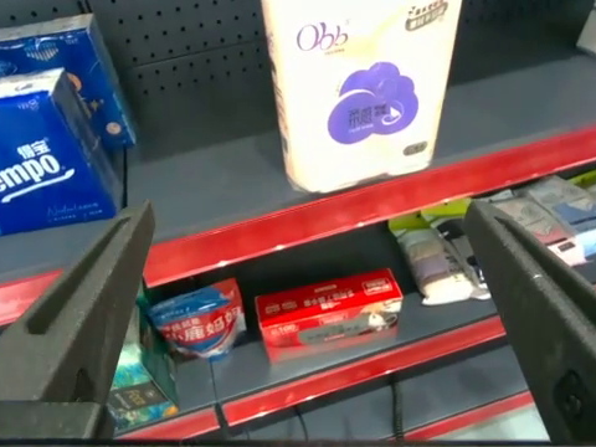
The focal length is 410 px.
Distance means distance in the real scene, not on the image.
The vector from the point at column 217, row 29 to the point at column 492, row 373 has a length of 1.015 m.
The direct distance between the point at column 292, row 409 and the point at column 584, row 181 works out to 0.874 m.
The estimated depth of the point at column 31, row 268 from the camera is 0.366 m.
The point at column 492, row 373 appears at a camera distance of 1.047 m.
